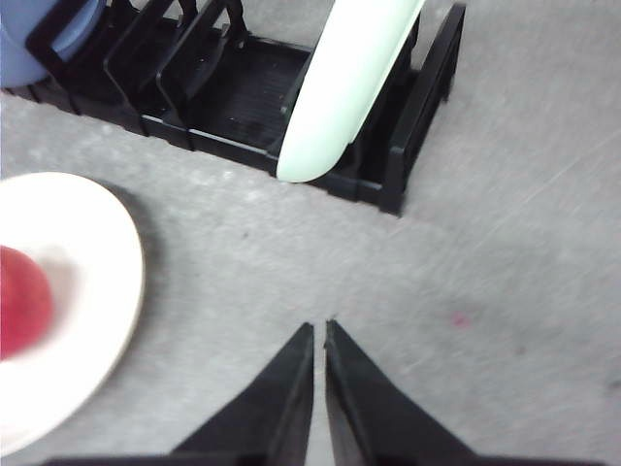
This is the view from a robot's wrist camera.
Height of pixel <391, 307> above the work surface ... 0.0 cm
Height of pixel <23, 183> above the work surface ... 2.5 cm
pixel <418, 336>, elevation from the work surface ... 0.0 cm
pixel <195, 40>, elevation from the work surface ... 6.9 cm
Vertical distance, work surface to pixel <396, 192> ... 2.9 cm
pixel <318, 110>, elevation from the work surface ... 13.3 cm
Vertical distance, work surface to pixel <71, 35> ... 4.8 cm
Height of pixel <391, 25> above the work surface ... 15.1 cm
